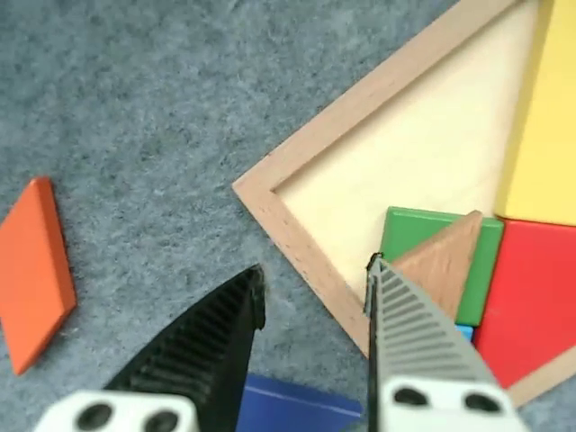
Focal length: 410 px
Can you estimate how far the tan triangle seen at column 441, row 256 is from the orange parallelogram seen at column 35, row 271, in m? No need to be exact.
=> The vector from the orange parallelogram seen at column 35, row 271 to the tan triangle seen at column 441, row 256 has a length of 0.14 m.
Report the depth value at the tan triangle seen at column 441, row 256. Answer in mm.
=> The tan triangle seen at column 441, row 256 sits 120 mm from the camera.
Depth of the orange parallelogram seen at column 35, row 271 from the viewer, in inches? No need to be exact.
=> The camera is separated from the orange parallelogram seen at column 35, row 271 by 6 in.
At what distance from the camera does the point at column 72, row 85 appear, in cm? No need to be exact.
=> From the lens, the point at column 72, row 85 is about 14 cm away.
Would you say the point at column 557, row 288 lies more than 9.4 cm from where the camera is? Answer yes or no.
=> yes
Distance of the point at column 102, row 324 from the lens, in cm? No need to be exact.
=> From the lens, the point at column 102, row 324 is about 16 cm away.
